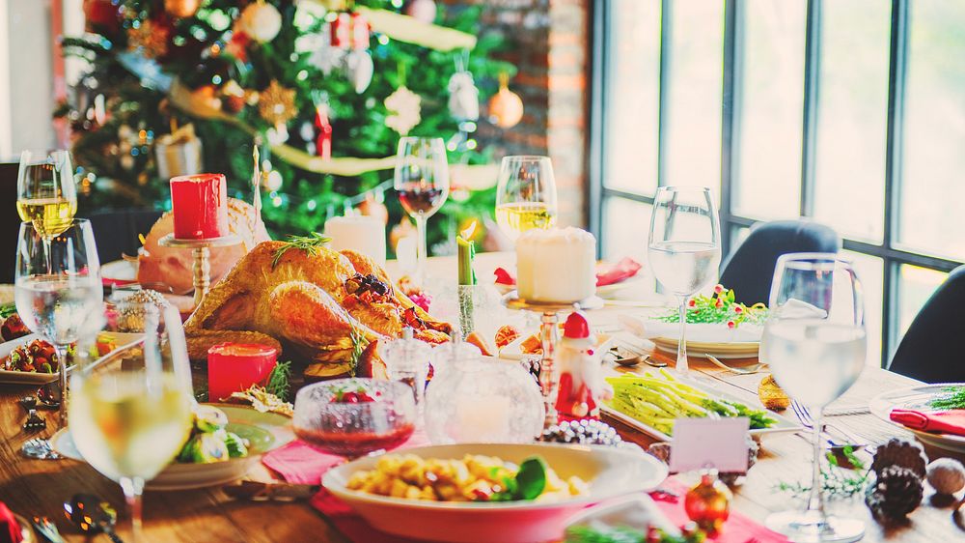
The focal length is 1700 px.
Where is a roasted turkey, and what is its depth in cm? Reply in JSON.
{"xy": [308, 307], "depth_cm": 192.1}
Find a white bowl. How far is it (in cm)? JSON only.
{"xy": [504, 513], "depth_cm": 144.2}
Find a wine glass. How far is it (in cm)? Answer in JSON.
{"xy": [132, 398], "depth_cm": 137.0}
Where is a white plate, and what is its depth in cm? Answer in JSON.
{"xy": [216, 471], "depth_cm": 161.5}
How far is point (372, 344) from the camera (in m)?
1.905
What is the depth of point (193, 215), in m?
2.078
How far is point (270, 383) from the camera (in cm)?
187.9
